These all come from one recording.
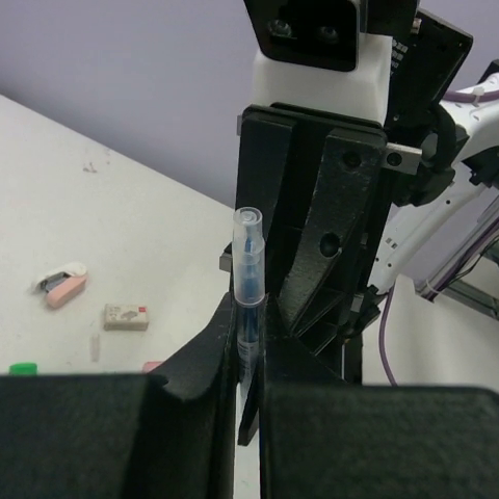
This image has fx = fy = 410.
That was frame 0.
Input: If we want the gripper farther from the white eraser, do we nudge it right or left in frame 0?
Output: Right.
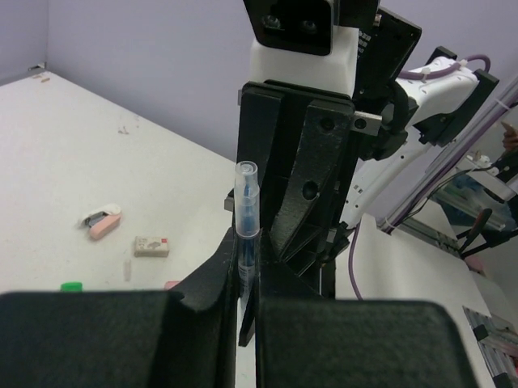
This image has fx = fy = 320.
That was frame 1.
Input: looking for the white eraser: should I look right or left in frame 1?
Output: Left.
